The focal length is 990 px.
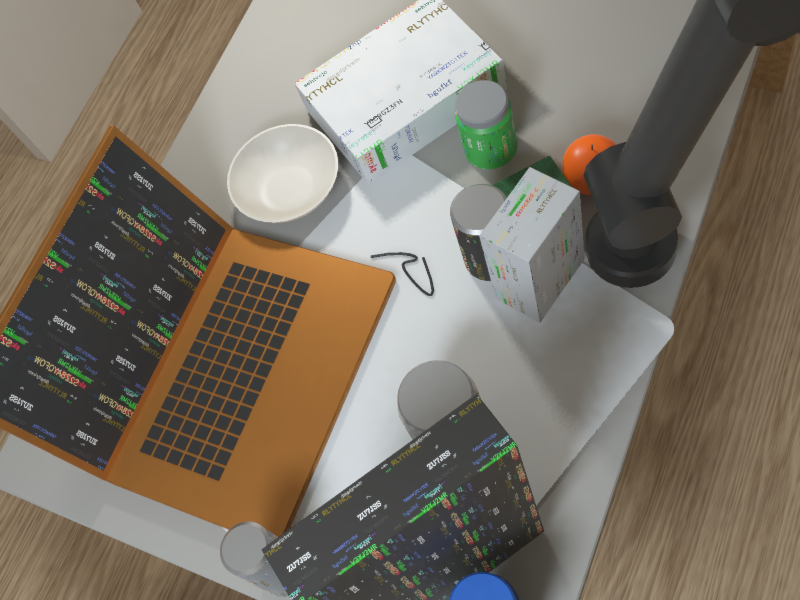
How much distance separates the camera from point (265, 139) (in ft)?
4.316

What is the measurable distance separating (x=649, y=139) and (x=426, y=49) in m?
0.427

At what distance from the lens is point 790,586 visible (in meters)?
1.652

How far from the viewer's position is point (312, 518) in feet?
2.574

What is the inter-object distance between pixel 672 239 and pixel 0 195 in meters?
1.788

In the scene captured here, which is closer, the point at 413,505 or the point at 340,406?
the point at 413,505

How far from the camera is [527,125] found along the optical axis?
127.8 centimetres

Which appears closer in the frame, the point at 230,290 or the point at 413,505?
the point at 413,505

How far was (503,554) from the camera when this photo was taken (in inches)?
40.08

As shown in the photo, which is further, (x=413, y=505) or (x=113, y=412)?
(x=113, y=412)

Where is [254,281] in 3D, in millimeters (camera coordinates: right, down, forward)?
(-183, -23, 1241)

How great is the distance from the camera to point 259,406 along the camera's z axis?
1.165 meters

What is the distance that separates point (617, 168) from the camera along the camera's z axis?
1019 millimetres

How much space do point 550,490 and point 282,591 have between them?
1.004 feet

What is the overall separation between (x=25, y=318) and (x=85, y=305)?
0.244 ft

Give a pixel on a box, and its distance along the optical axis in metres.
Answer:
(398, 86), 1.266 metres

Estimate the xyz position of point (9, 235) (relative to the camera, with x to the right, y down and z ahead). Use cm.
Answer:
(-91.5, -15.1, 231.3)

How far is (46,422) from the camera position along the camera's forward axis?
1.096 m
